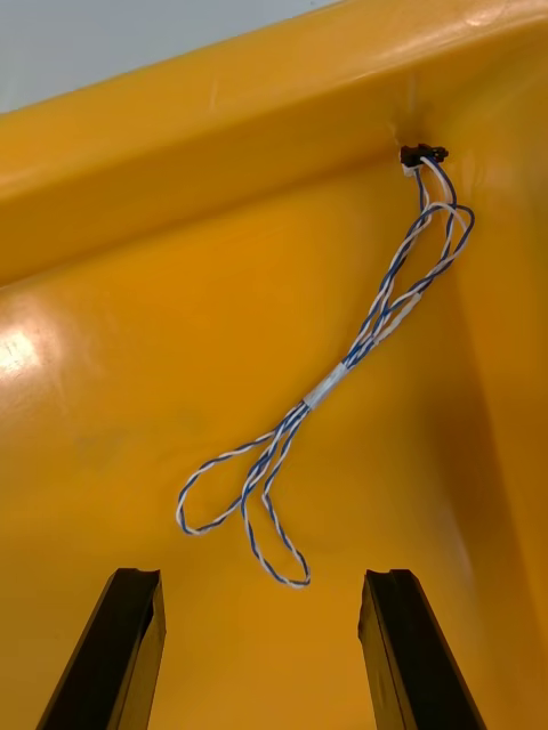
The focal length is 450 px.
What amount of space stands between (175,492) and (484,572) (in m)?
0.131

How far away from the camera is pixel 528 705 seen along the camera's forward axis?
0.196 metres

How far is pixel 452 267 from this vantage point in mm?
160

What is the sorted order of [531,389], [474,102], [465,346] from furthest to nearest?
[465,346] → [531,389] → [474,102]

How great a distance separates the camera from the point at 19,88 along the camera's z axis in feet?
0.478

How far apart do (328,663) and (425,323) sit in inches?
5.69

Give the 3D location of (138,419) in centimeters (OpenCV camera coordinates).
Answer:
(-4.6, 2.0, 16.4)

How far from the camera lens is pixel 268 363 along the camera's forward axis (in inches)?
6.45

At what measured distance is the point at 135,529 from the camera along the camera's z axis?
0.170 m

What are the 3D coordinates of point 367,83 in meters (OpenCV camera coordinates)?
(0.021, -0.059, 0.093)

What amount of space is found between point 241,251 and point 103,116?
2.93 inches

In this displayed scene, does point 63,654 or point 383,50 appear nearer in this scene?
point 383,50

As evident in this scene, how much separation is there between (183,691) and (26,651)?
0.211 ft

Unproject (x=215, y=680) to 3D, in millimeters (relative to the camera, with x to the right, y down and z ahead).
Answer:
(-20, 130, 183)

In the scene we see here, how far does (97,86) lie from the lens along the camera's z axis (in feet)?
0.283

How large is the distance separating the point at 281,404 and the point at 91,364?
6.9 cm

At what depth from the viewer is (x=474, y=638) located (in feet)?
0.618

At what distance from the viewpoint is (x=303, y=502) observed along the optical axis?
173 mm

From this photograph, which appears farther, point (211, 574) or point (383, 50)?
point (211, 574)

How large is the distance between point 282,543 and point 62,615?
9.1 cm

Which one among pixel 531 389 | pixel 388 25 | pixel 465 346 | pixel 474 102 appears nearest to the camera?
pixel 388 25

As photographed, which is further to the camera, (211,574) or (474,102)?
(211,574)

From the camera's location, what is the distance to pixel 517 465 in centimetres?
16.6
